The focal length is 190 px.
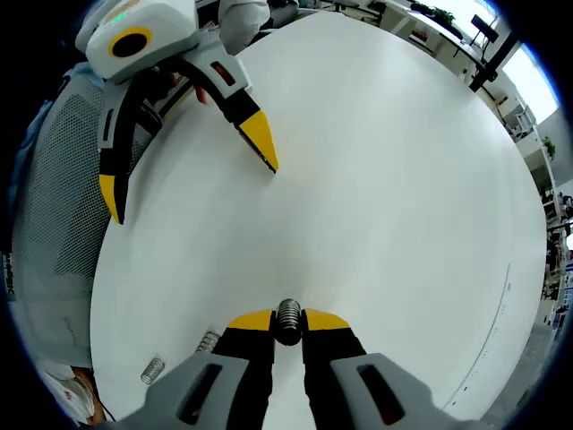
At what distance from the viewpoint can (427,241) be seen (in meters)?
0.151

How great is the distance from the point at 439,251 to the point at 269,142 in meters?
0.192

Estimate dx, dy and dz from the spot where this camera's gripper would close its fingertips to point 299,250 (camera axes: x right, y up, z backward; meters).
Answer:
(0.004, 0.039, -0.023)

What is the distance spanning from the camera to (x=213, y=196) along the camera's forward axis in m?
0.155

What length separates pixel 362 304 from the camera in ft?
0.463

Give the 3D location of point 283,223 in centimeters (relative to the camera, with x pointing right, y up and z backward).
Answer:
(-0.5, -0.1, -15.2)

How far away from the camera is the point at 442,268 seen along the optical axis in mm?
146

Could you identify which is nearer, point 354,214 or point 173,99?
point 354,214

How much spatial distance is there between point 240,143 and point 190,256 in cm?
11.3

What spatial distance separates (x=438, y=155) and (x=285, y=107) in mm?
192

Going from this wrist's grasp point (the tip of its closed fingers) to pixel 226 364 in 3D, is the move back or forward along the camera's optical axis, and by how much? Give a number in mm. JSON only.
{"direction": "back", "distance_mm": 76}

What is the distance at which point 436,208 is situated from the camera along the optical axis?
0.157 m

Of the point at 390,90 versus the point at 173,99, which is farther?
the point at 173,99

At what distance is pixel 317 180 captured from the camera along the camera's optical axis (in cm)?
15.9

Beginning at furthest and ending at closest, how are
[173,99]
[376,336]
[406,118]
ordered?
1. [173,99]
2. [406,118]
3. [376,336]

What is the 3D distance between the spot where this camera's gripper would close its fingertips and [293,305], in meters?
0.005

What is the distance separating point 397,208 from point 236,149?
0.527 ft

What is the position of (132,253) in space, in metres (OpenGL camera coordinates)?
(-0.162, -0.033, -0.143)

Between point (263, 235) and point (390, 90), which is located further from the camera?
point (390, 90)

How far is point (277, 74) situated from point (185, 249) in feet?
0.734

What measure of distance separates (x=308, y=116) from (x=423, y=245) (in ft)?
0.563

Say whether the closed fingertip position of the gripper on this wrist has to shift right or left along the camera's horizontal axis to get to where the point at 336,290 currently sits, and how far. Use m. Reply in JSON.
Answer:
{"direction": "right", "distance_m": 0.034}

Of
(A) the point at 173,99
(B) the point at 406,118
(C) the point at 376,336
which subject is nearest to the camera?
(C) the point at 376,336

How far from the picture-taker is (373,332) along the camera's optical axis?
0.447 feet

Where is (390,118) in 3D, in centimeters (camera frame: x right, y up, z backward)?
(11.9, 12.2, -17.5)

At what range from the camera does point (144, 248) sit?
145 millimetres

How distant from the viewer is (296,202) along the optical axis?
0.509ft
